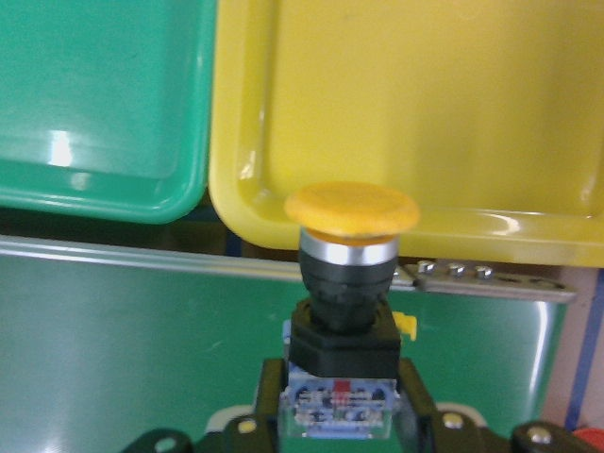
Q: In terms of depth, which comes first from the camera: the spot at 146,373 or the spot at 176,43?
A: spot at 146,373
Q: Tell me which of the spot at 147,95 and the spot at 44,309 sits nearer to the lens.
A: spot at 44,309
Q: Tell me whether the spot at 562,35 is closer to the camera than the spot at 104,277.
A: No
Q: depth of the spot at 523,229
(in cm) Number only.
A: 25
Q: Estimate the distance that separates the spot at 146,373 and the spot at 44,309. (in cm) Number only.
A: 5
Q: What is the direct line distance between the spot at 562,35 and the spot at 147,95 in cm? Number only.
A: 24
